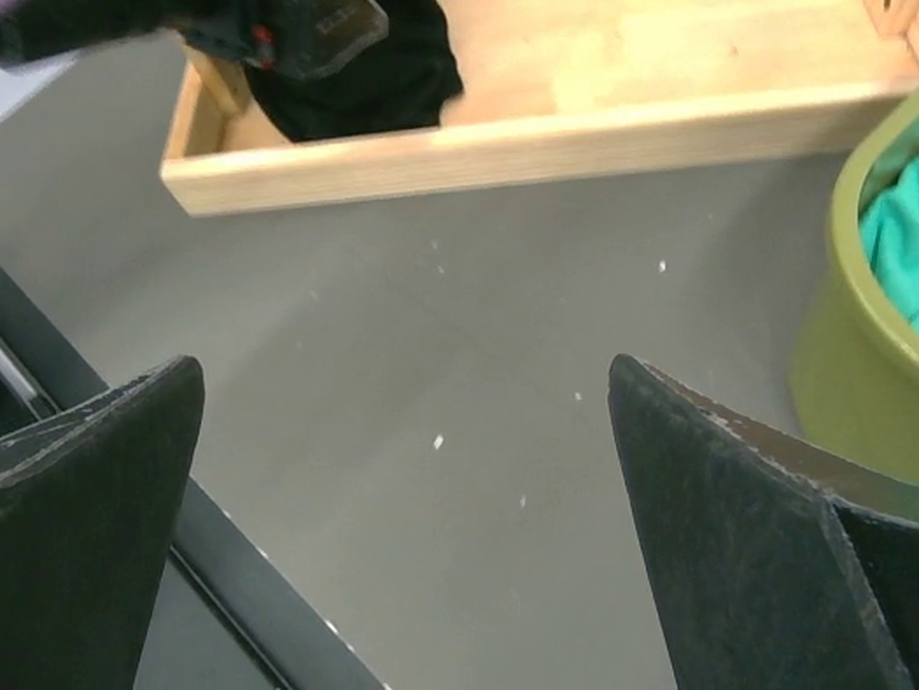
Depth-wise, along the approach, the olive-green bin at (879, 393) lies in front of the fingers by 0.059m.
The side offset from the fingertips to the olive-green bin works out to 0.189m to the right.
